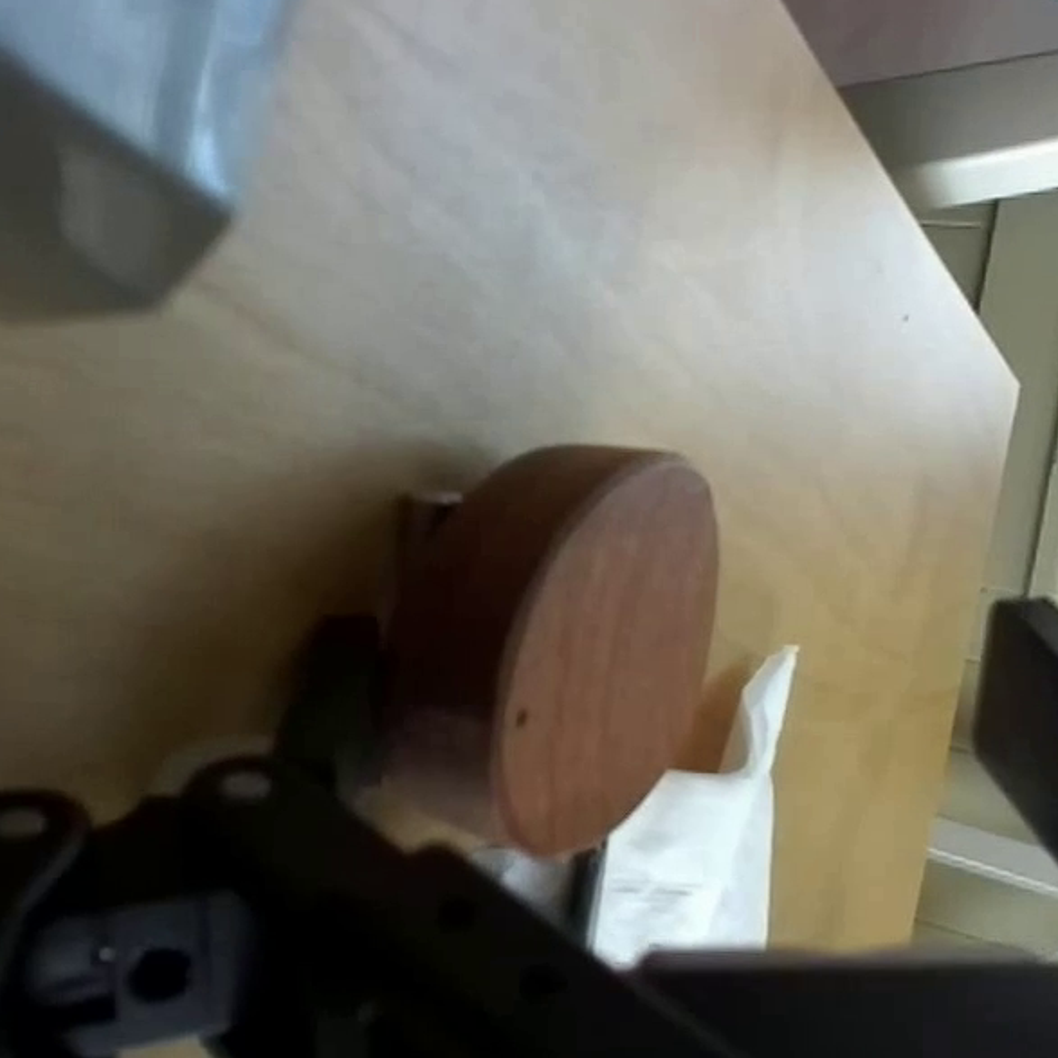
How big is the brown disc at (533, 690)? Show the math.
Physical size ≈ 5.0 cm
Edge pixels: (508, 845), (575, 445)
Apparent size = √((575 − 508)² + (845 − 445)²) = 406 px
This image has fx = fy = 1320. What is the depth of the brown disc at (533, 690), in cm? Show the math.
Distance from the camera = focal length × physical size ÷ apparent size = 1320 × 5.0 ÷ 406 = 16.3 cm
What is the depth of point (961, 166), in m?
0.441
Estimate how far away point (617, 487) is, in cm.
15.8
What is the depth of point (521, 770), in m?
0.148
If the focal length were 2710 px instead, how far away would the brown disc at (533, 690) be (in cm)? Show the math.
Distance from the camera = focal length × physical size ÷ apparent size = 2710 × 5.0 ÷ 406 = 33.4 cm
